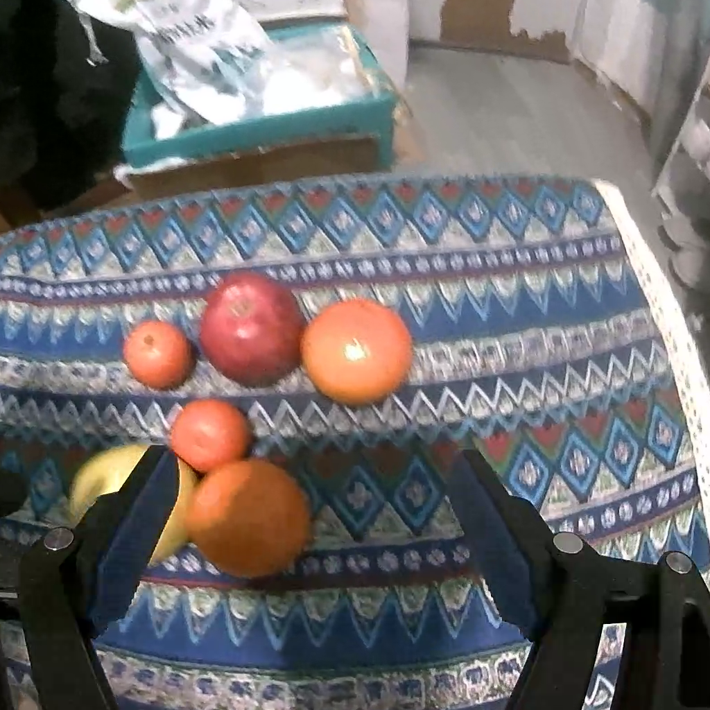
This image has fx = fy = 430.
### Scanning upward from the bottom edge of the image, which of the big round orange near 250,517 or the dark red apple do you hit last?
the dark red apple

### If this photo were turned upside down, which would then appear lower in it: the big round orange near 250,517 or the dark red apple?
the dark red apple

